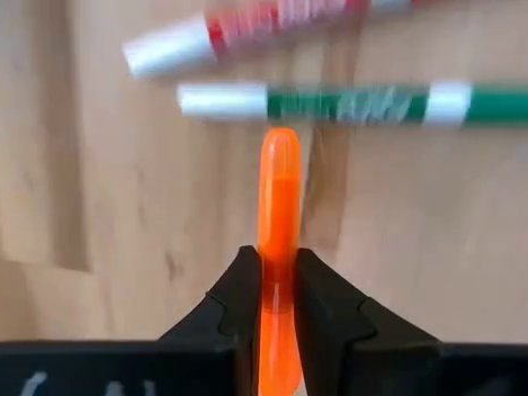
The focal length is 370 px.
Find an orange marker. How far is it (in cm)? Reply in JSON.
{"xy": [279, 200], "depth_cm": 8.7}
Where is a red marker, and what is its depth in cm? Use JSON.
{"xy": [194, 43], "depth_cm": 11.3}
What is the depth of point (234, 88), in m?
0.116
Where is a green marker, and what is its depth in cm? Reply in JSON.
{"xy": [454, 105], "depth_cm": 10.5}
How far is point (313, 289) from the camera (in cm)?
8.1
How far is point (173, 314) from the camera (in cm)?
15.9
